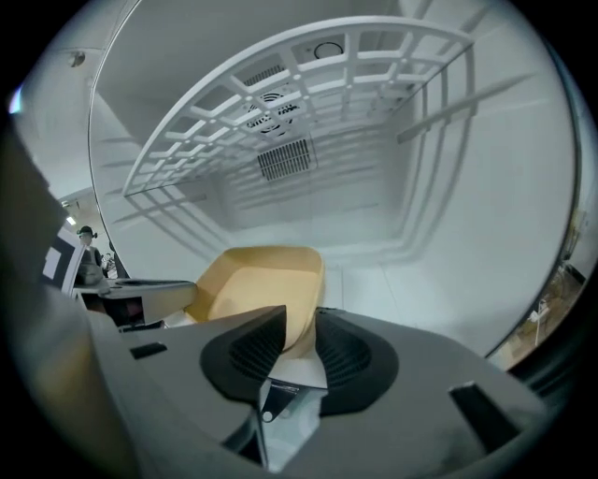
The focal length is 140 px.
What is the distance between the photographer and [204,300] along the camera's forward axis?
0.509ft

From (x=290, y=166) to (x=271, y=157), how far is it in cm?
3.6

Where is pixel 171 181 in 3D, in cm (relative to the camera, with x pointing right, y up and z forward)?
(-21.0, 9.1, 17.7)

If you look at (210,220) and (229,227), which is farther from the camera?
(229,227)

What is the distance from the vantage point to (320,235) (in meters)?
0.25

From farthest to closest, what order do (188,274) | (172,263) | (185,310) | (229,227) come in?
(229,227) > (188,274) > (172,263) > (185,310)

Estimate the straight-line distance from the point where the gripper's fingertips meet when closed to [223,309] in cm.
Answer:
10.9

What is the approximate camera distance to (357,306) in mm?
166

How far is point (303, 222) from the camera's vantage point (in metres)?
0.25

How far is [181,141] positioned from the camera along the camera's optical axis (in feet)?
0.30

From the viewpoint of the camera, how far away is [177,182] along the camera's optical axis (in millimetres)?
193

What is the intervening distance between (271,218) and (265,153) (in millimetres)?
116

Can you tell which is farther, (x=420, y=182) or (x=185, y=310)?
(x=185, y=310)

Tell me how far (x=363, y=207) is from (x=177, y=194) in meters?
0.32

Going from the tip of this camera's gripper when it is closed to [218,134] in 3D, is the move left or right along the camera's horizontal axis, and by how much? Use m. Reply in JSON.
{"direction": "left", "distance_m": 0.073}

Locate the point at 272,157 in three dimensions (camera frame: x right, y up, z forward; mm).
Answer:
(-44, 133, 215)

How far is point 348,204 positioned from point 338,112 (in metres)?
0.14

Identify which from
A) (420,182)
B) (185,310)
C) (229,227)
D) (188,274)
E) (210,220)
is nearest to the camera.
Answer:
(420,182)

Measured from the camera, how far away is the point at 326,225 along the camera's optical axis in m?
0.24

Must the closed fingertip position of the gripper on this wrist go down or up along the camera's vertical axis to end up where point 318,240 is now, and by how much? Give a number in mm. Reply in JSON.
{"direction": "up", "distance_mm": 46}

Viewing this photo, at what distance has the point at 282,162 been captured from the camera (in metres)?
0.21

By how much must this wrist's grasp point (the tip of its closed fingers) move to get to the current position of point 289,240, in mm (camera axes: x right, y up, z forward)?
(-12, 46, 169)

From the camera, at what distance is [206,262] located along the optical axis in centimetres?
24.3

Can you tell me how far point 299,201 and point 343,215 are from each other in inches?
3.07

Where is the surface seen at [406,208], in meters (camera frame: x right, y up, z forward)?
(0.152, 0.041, 0.169)

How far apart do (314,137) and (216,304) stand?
0.28 meters

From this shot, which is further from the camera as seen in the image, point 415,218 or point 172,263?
point 172,263
